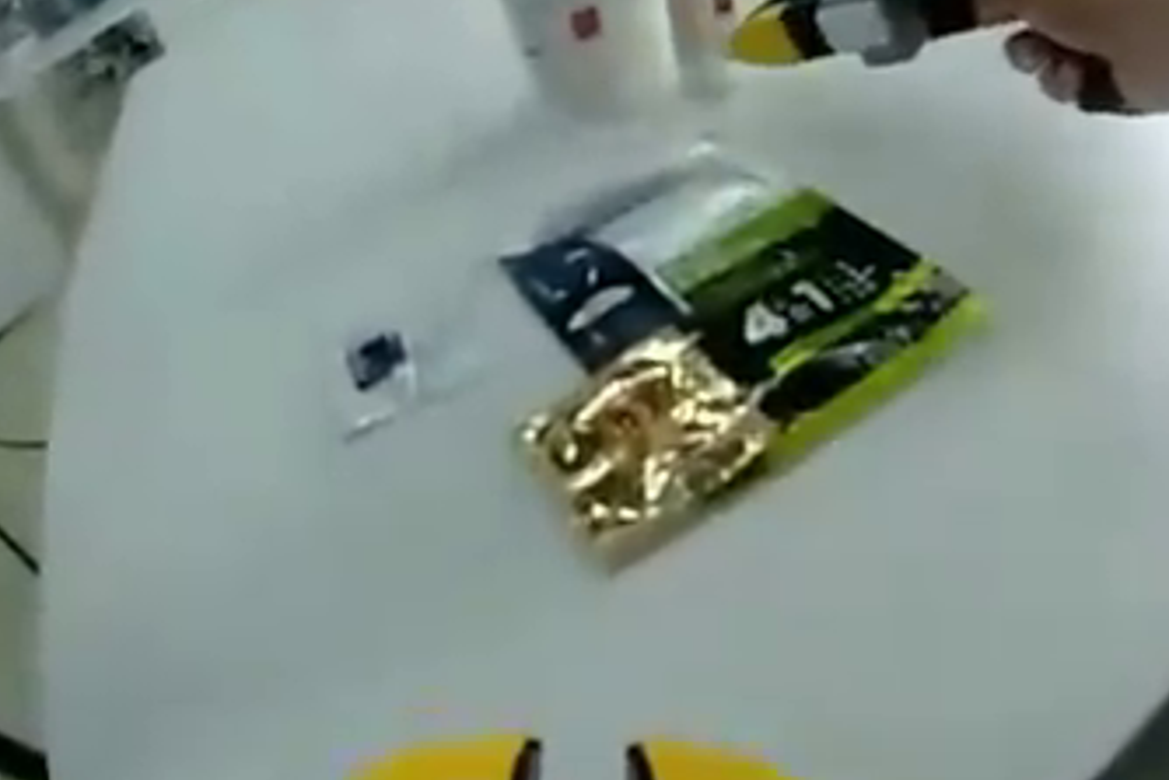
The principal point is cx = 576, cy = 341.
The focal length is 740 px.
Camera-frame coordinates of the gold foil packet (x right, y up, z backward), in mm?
(20, -10, -213)
